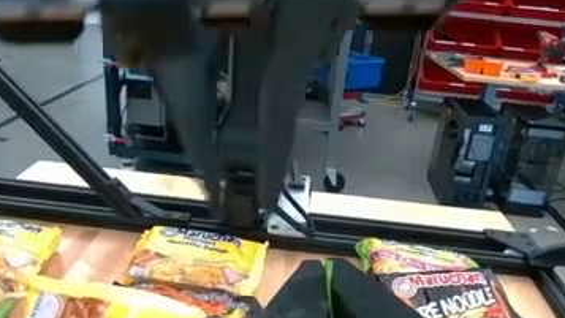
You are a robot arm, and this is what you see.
From the lens, the point at (143,241) is about 56.2 centimeters away.
In camera coordinates, the point at (279,222) has a depth of 64.8 centimeters.
Between the point at (333,75) and the point at (277,29), the one more in the foreground is the point at (277,29).
The distance from the camera to the point at (371,116) is 431.4 centimeters.
The point at (78,298) appears at a camera distance of 33.4 centimeters.
Seen from the camera, the point at (499,56) lies at a depth of 376.2 centimeters.
